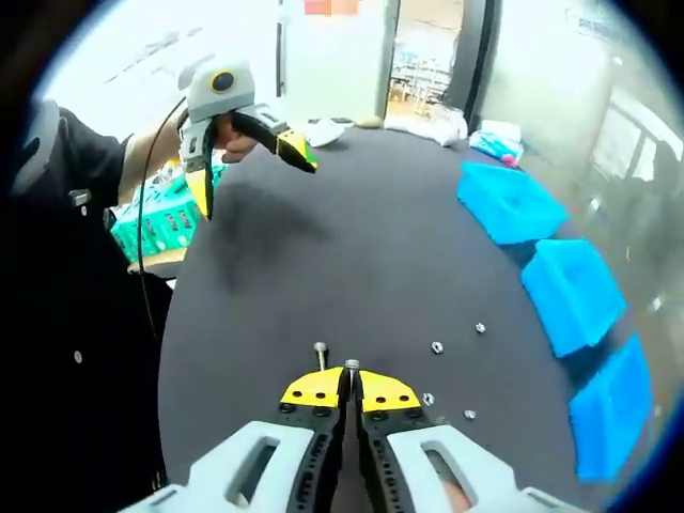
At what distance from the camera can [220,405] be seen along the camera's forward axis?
0.112 meters

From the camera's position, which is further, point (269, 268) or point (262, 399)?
point (269, 268)

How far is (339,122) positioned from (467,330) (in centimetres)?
51.3

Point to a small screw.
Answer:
[351,366]

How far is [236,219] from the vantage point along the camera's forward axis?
0.232m

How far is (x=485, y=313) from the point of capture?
0.174m

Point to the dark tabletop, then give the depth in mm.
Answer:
(321, 267), 196 mm

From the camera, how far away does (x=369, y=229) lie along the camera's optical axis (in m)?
0.233

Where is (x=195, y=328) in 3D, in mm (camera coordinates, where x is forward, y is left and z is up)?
(146, 128, -53)

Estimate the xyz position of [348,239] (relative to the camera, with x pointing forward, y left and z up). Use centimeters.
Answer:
(22.1, 0.4, 2.3)

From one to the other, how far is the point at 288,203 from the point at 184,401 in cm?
23.1

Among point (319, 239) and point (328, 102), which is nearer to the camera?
point (319, 239)

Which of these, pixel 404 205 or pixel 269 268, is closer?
pixel 269 268

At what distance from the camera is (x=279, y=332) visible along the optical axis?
0.506 ft

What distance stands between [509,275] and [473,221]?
0.088 m

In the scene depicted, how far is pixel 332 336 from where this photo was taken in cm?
15.7

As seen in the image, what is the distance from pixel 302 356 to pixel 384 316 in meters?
0.068

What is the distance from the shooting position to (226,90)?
14.8 cm

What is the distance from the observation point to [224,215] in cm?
23.7
